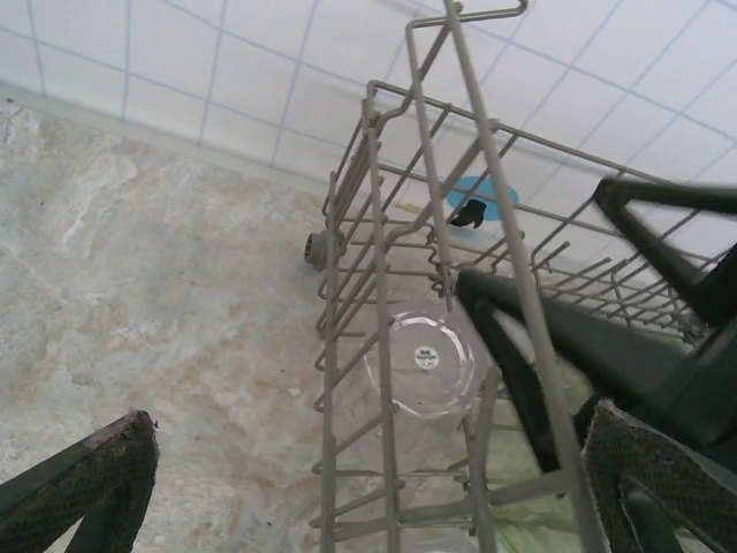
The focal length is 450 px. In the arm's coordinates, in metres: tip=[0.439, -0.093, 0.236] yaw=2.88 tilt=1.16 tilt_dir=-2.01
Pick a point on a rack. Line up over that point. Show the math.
Rack: pixel (408, 256)
Spot straight below the gripper: (228, 551)
Error right in the image: about 0.131 m
Error up in the image: about 0.262 m
Image right, in the arm's axes = (cos(yaw), sin(yaw)) = (cos(2.88), sin(2.88)) = (-0.966, 0.259)
Image up, in the arm's axes = (-sin(yaw), cos(yaw)) = (-0.259, -0.966)
Move = error right * image right + error up * image up = 0.131 * (-0.966, 0.259) + 0.262 * (-0.259, -0.966) = (-0.194, -0.219) m
Goal = tip + move = (0.439, -0.093) + (-0.194, -0.219) = (0.245, -0.312) m
Distance to move = sqrt((-0.194)^2 + (-0.219)^2) = 0.293 m
Lined up already (within 0.02 m)? 0.293 >= 0.02, so no
